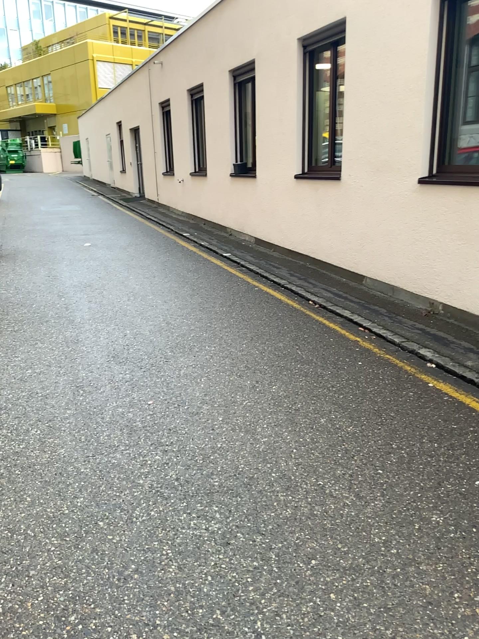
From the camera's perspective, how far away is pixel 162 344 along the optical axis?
4406mm

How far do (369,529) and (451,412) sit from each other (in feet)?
4.46

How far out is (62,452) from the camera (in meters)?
2.82

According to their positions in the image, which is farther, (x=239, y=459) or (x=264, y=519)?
(x=239, y=459)

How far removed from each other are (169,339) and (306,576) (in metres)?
2.76

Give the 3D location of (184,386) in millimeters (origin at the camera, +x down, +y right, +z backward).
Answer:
(509, -368, -3629)

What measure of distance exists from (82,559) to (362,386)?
2231 mm

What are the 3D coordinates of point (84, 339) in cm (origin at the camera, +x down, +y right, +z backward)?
(23, -129, -447)

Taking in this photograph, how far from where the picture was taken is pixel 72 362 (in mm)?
4012

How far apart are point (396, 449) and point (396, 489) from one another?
1.23 feet

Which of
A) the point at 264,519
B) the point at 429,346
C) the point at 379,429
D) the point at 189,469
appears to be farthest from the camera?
the point at 429,346

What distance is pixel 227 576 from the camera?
200 cm

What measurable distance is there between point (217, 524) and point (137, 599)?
49cm

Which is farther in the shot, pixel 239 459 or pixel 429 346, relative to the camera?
pixel 429 346

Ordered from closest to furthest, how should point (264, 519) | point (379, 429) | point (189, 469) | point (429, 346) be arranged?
point (264, 519) < point (189, 469) < point (379, 429) < point (429, 346)

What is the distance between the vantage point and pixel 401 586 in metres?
1.97

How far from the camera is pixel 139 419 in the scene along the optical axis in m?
3.18

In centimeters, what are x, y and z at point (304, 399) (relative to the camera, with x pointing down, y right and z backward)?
(57, 43, -348)

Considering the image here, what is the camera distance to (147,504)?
7.91 ft

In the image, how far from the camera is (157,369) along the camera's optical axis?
391 cm

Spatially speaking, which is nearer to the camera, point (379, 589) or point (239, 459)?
point (379, 589)

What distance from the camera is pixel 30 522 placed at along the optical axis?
2.28 m

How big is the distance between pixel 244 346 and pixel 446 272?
2.05 metres
